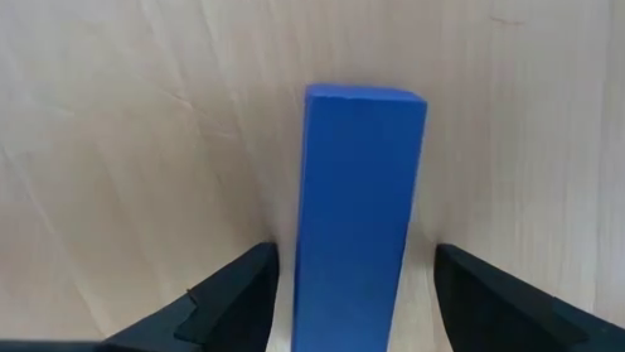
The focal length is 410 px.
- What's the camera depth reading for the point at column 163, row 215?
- 0.108 m
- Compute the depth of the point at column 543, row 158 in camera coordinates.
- 0.110 m
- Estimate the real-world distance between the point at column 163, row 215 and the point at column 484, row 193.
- 0.088 m
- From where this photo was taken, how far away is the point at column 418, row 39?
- 0.098 m
